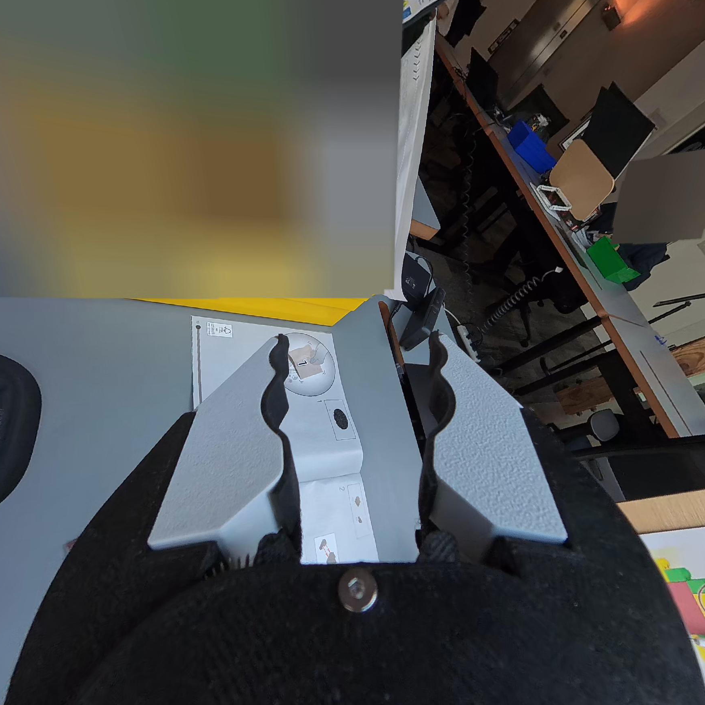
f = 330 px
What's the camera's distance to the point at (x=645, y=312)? 355.3cm
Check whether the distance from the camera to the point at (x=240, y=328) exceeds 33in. no
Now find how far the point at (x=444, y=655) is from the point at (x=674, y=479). 120.0cm
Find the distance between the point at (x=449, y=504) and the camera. 6.7cm
